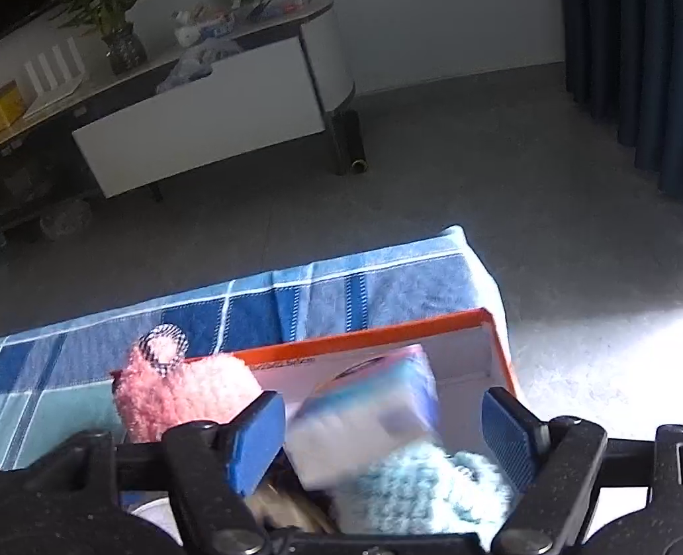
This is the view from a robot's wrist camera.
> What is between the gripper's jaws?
a blurry white, blue and pink packet
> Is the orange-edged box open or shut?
open
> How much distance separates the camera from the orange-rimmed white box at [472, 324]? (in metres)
0.240 m
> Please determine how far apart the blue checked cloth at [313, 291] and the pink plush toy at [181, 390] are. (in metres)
0.162 m
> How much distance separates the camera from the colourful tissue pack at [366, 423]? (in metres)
0.136 m
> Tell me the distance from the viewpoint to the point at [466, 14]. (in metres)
1.292 m
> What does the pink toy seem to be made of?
It seems to be made of soft, fluffy yarn.
